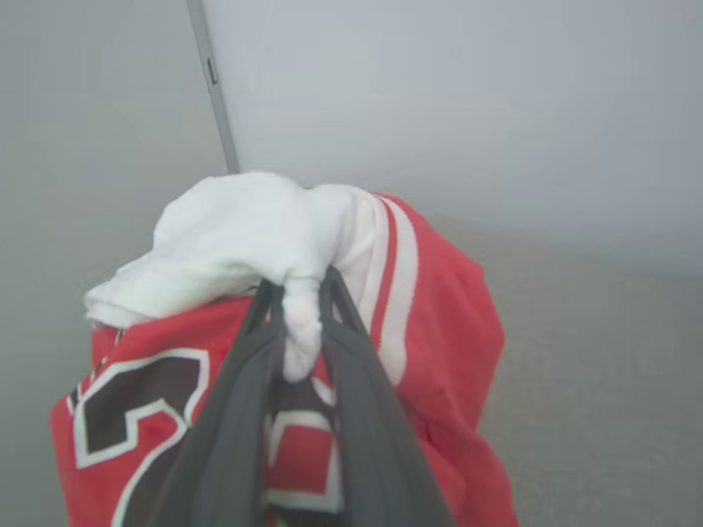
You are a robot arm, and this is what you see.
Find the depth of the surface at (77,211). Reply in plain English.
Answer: The depth is 37.5 centimetres.
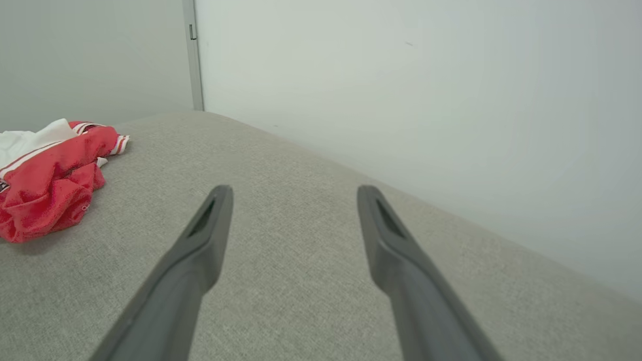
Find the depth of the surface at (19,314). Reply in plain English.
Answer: The depth is 21.1 centimetres.
